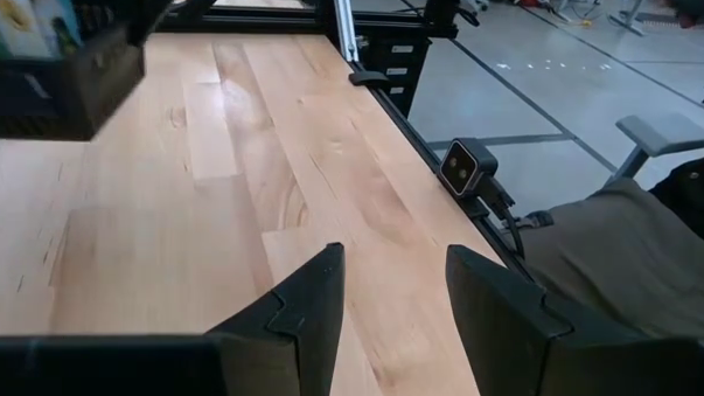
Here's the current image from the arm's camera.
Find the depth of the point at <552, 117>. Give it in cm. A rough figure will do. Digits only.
244
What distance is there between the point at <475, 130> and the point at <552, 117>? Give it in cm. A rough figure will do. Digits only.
67
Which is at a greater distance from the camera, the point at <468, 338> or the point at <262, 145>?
point at <262, 145>
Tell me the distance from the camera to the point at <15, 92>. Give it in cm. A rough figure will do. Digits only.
19
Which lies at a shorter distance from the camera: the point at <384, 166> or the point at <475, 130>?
point at <384, 166>
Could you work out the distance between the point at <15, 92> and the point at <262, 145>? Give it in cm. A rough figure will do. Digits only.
23
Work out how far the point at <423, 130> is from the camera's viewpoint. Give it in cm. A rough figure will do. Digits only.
211
